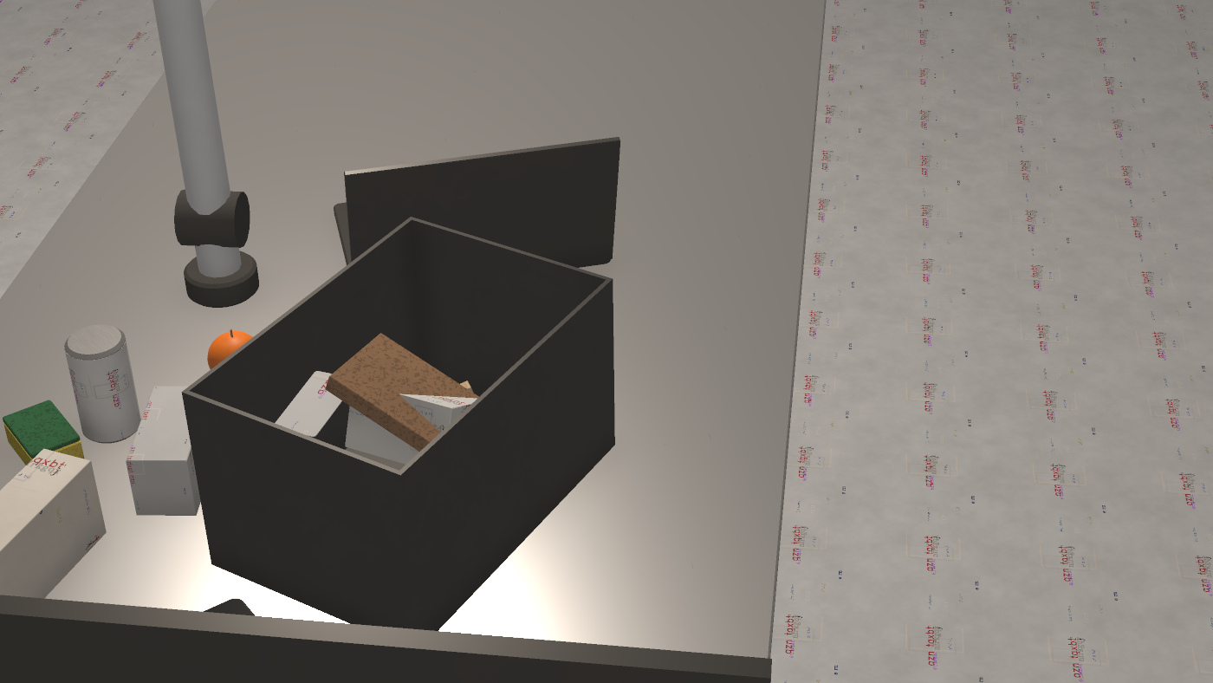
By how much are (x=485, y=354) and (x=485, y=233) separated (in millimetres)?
242

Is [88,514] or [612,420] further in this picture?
[612,420]

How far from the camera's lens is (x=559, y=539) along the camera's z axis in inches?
77.42

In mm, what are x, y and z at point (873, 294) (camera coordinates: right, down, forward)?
(516, -91, 3633)

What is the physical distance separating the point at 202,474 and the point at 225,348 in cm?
32.8

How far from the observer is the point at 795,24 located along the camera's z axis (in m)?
2.994

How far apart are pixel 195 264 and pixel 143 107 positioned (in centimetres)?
52.6

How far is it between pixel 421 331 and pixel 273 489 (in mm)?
393

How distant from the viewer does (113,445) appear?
2.110m

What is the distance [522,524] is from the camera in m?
1.953

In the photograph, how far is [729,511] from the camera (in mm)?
2000

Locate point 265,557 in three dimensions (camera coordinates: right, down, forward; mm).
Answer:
(-342, 217, 1884)

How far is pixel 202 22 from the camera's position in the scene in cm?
215.3

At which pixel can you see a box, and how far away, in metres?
(384,386), 1.896 metres

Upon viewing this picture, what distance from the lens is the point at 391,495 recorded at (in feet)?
5.669

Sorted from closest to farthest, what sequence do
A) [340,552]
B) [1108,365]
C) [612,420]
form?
[340,552]
[612,420]
[1108,365]

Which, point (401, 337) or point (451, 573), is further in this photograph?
point (401, 337)

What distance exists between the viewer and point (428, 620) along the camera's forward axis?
1831 mm
